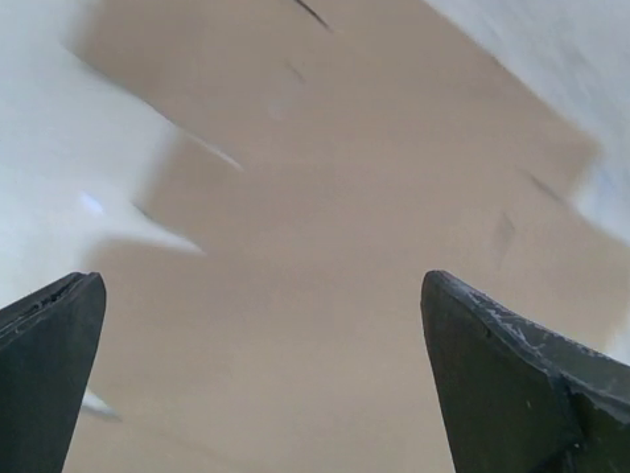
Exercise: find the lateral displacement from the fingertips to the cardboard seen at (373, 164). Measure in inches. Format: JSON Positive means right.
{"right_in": 2.2}

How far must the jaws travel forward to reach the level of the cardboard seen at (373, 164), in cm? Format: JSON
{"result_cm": 15.5}

